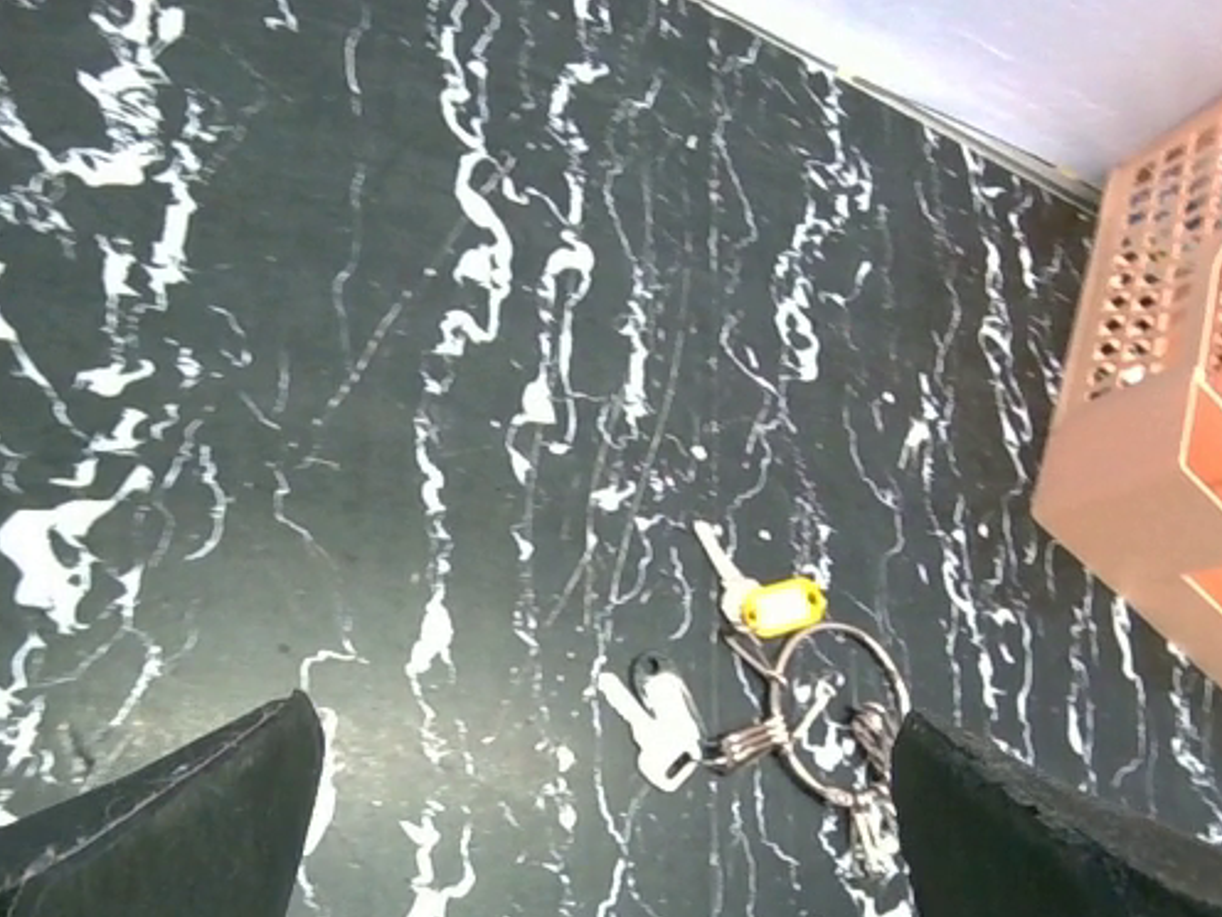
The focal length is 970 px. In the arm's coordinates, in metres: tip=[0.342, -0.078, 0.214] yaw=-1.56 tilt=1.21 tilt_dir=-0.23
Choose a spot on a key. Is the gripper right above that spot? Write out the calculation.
Key: pixel (668, 750)
Where the gripper would land: (285, 791)
Error right in the picture ≈ 0.148 m
Error up in the picture ≈ 0.021 m
Picture right, in the arm's axes = (cos(yaw), sin(yaw)) = (cos(-1.56), sin(-1.56)) = (0.011, -1.000)
Picture up, in the arm's axes = (-sin(yaw), cos(yaw)) = (1.000, 0.011)
Move = error right · picture right + error up · picture up = 0.148 · (0.011, -1.000) + 0.021 · (1.000, 0.011) = (0.023, -0.148) m
Goal = tip + move = (0.342, -0.078) + (0.023, -0.148) = (0.365, -0.226) m
Length of the move = √(0.023² + (-0.148)²) = 0.150 m
Lined up (within 0.02 m)? 0.150 ≥ 0.02, so no
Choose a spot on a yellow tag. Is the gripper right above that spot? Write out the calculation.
Yellow tag: pixel (784, 607)
Where the gripper would land: (285, 791)
Error right in the picture ≈ 0.209 m
Error up in the picture ≈ 0.088 m
Picture right, in the arm's axes = (cos(yaw), sin(yaw)) = (cos(-1.56), sin(-1.56)) = (0.011, -1.000)
Picture up, in the arm's axes = (-sin(yaw), cos(yaw)) = (1.000, 0.011)
Move = error right · picture right + error up · picture up = 0.209 · (0.011, -1.000) + 0.088 · (1.000, 0.011) = (0.090, -0.208) m
Goal = tip + move = (0.342, -0.078) + (0.090, -0.208) = (0.432, -0.286) m
Length of the move = √(0.090² + (-0.208)²) = 0.227 m
Lined up (within 0.02 m)? 0.227 ≥ 0.02, so no
